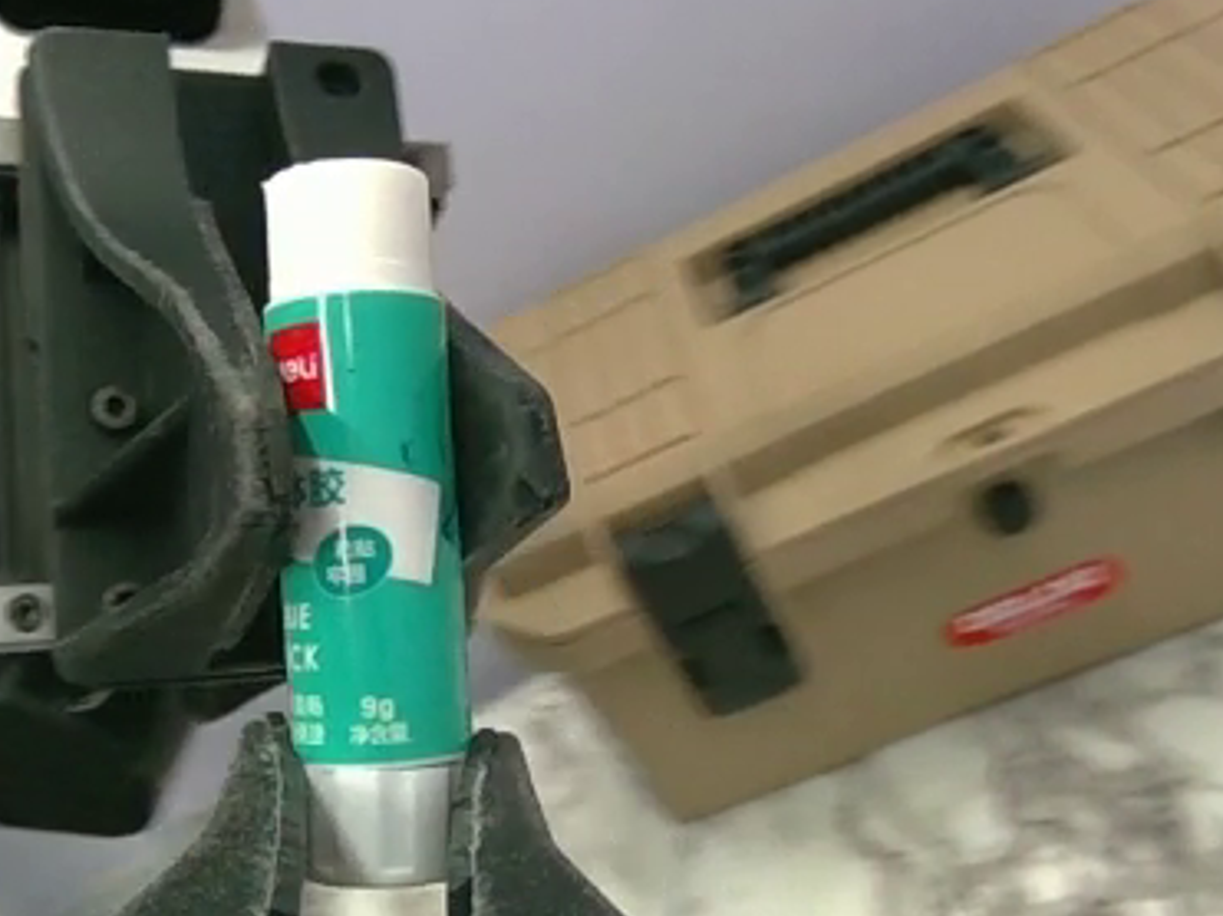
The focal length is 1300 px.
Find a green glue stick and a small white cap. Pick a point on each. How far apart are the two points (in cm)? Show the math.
Green glue stick: pixel (374, 588), depth ≈ 12.9 cm
Small white cap: pixel (344, 215), depth ≈ 12.9 cm
Difference across the image ≈ 3.7 cm
Depth difference = 12.9 − 12.9 = 0.0 cm
Straight-line distance = √(difference across the image² + depth difference²) = √(3.7² + 0.0²) = 3.7 cm
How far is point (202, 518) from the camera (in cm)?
17.5
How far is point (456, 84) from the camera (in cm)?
67.8
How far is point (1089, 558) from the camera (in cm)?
56.5
